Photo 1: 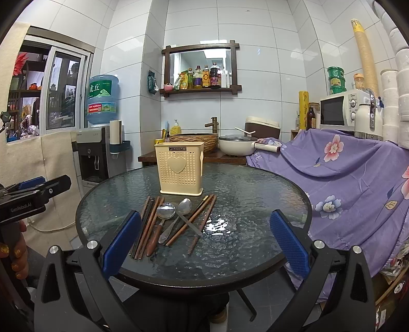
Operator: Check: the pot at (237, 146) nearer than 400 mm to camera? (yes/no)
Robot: No
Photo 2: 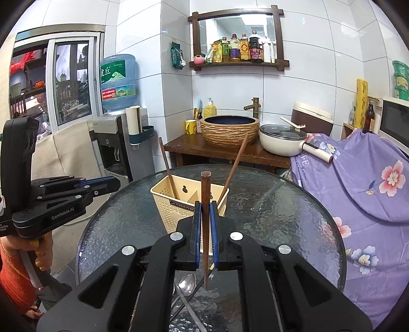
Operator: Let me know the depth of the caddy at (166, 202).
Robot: 289 mm
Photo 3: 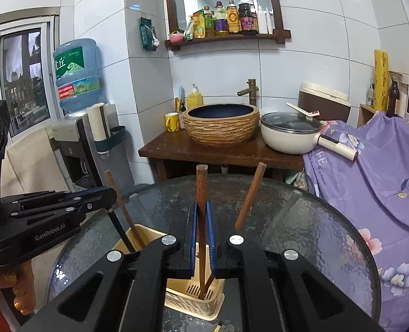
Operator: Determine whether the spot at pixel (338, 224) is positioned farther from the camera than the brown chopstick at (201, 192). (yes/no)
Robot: Yes
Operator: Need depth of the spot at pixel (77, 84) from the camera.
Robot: 640 mm
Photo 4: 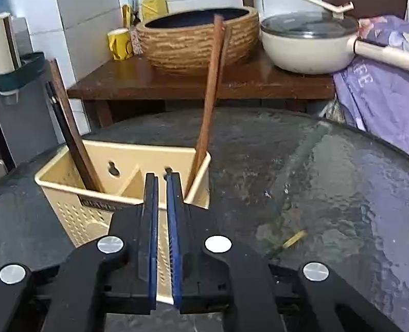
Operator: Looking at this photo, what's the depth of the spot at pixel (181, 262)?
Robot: 85 mm
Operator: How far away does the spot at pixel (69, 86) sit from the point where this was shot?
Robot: 982 mm
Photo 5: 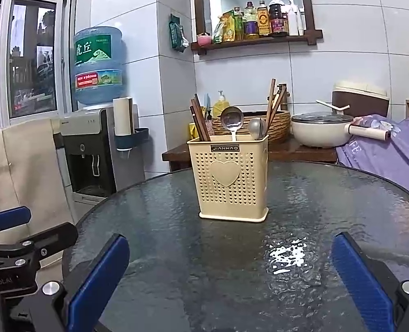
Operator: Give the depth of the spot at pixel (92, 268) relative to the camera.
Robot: 90 mm
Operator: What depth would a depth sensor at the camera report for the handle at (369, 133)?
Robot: 804 mm
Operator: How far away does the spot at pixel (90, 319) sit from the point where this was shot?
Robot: 77 mm
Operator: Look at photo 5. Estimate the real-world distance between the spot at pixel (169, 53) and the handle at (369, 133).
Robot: 1040 mm
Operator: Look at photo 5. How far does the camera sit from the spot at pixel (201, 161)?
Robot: 470 mm
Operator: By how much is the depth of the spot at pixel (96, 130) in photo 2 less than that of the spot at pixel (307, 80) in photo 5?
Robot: 369 mm
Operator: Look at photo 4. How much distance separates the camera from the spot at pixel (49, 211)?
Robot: 449 mm
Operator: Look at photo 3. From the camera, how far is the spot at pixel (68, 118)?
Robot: 709 mm
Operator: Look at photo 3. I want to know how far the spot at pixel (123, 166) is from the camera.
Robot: 1017 mm
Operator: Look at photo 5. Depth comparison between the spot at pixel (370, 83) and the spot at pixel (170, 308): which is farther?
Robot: The spot at pixel (370, 83)
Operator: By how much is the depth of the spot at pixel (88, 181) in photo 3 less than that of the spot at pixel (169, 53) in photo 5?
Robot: 331 mm
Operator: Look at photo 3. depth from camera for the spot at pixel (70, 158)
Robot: 842 mm
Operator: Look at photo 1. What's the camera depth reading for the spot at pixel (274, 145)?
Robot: 945 mm
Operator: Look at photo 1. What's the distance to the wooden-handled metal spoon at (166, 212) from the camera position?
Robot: 356 mm
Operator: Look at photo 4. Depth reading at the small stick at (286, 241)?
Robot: 374 mm
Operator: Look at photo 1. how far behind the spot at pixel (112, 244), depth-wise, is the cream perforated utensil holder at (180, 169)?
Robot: 399 mm
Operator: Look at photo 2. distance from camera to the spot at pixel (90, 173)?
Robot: 982 mm
